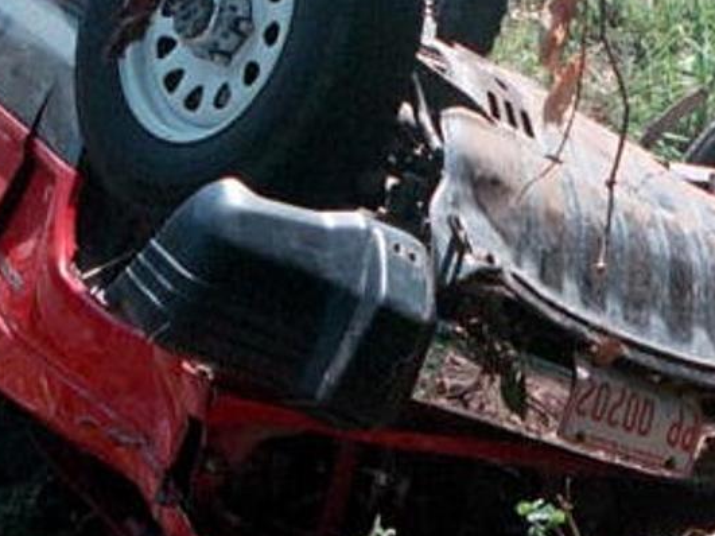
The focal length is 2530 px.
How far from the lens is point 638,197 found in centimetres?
503

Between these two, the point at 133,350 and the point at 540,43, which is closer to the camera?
the point at 540,43

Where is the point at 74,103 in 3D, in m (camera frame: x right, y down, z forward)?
(-0.57, -0.33, 5.08)

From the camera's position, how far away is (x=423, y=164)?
15.2 feet

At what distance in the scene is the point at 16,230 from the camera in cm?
511

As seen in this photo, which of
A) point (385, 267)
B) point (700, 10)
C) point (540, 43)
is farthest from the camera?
point (700, 10)

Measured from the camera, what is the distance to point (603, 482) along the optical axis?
509 cm

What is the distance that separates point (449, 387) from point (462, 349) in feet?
0.23

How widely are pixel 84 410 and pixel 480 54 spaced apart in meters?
1.86

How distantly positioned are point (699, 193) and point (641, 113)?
2.27m

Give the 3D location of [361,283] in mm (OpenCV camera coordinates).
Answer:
(7, 25, 4103)

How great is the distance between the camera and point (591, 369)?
464 centimetres

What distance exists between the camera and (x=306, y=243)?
414cm

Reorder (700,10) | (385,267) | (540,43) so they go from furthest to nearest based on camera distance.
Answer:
(700,10) > (385,267) > (540,43)

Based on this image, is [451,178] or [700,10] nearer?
[451,178]

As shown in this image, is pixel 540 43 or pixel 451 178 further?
pixel 451 178

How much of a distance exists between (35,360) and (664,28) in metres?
3.90

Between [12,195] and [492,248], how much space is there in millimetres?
1151

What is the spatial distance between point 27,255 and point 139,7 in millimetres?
541

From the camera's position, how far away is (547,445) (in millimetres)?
4627

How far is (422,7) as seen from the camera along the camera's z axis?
14.8ft

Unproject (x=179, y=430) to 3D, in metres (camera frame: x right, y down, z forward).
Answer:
(-0.32, 0.29, 4.49)

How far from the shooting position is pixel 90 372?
4.74 m
